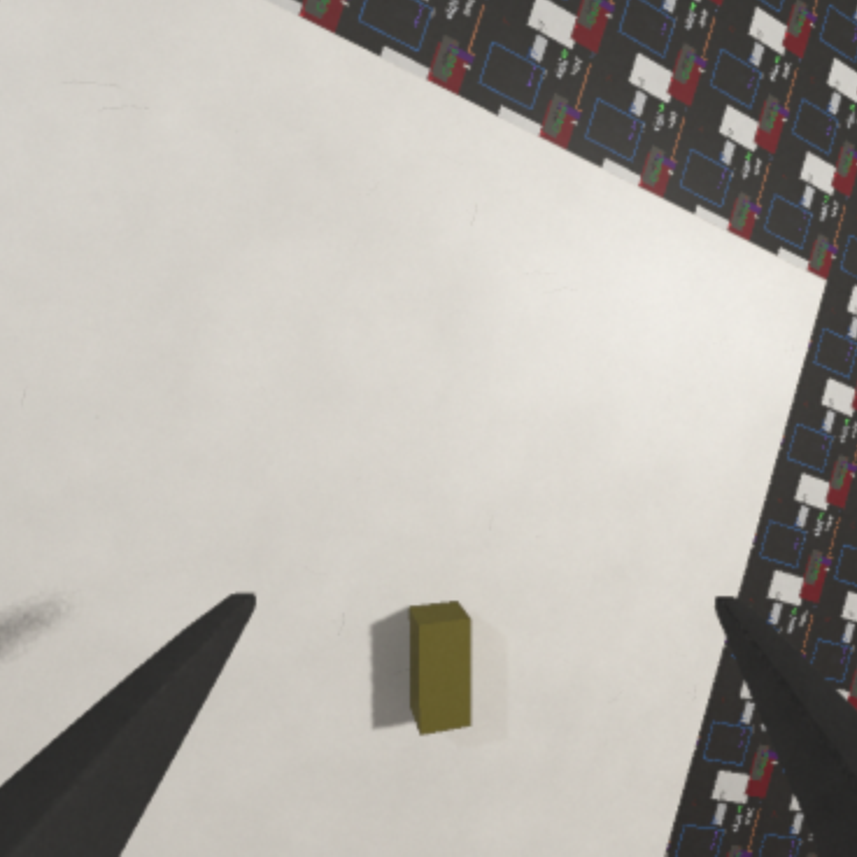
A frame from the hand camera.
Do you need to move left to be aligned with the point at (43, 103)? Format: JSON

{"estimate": true}

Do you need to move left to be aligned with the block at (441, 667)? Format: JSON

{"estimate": true}

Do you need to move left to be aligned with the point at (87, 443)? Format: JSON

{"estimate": true}

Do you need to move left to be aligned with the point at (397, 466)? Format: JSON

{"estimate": true}

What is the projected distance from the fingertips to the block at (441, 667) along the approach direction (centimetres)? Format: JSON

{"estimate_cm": 16.4}

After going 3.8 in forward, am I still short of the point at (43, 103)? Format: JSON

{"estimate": true}

